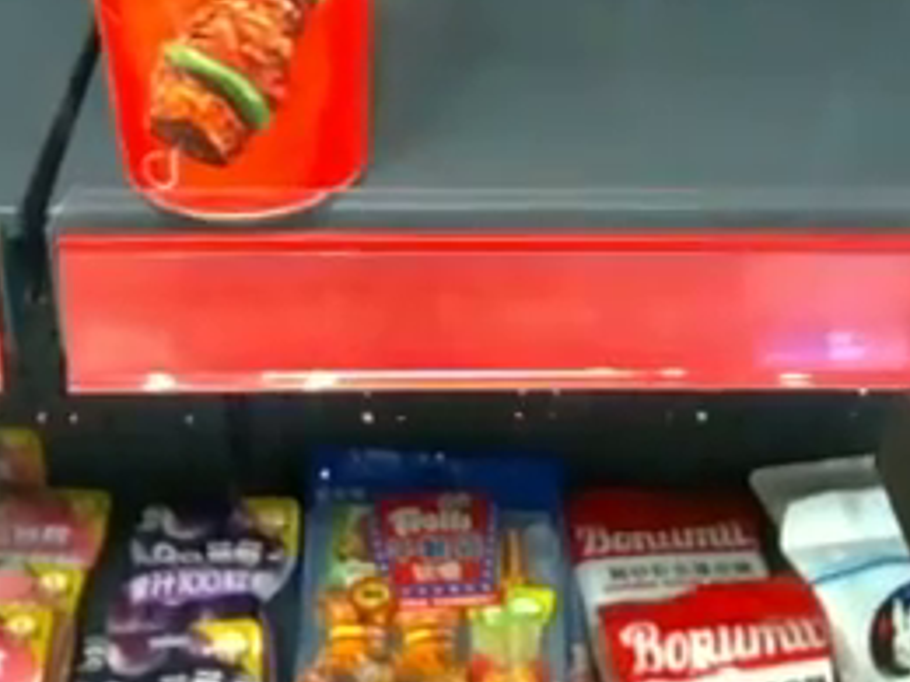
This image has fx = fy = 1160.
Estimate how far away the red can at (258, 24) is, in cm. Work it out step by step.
Real size ≈ 6.1 cm
Edges: (99, 24), (369, 24)
Size in the image = 369 − 99 = 270 px
Depth = focal length × real size / size in the image = 1160 × 6.1 / 270 = 26.2 cm
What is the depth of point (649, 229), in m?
0.28
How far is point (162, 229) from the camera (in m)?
0.28
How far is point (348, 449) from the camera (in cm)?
73.9
